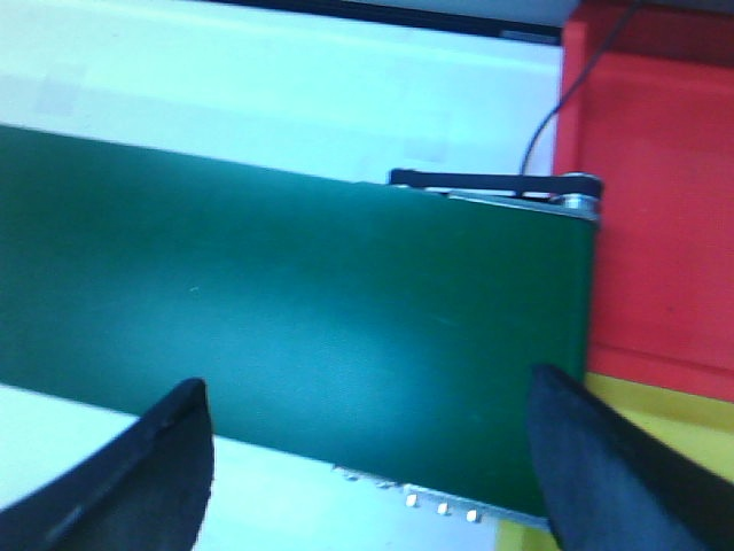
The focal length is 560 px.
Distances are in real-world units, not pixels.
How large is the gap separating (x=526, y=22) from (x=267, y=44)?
19.2cm

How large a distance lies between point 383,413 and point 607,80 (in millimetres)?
285

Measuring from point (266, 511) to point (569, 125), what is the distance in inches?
11.61

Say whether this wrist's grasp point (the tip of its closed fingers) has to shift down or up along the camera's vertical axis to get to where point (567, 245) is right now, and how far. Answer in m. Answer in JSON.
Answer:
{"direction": "up", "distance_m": 0.041}

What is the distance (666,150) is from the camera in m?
0.38

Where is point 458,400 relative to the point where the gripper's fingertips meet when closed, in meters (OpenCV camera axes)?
(0.042, 0.034, 0.155)

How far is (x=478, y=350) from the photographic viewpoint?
0.911 ft

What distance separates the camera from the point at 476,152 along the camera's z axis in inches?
15.24

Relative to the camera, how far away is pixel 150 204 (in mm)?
314

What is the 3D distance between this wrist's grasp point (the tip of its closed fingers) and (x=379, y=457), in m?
0.16

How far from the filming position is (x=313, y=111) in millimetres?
406

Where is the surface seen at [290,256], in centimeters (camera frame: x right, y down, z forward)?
(-3.9, -0.3, 30.0)

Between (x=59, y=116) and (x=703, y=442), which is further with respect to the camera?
(x=59, y=116)

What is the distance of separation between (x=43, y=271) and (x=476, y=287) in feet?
0.76

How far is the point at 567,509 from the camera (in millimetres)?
96

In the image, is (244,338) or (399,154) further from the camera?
(399,154)

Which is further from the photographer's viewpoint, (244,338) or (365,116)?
(365,116)

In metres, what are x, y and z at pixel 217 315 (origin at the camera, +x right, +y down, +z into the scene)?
(-0.075, 0.027, 0.292)

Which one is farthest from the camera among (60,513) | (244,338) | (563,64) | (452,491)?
(563,64)

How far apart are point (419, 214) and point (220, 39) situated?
0.24 metres

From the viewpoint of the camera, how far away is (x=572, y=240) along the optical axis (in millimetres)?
291

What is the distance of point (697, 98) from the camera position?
38.9cm

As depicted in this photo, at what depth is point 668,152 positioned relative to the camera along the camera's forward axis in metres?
0.38

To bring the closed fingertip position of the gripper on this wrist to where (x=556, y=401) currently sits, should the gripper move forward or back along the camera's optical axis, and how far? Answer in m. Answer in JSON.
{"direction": "back", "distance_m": 0.018}

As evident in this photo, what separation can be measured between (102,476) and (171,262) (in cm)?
23.7

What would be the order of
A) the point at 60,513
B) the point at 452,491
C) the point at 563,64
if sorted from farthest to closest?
the point at 563,64 > the point at 452,491 > the point at 60,513

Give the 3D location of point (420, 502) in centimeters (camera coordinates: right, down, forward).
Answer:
(2.6, 11.0, 26.0)
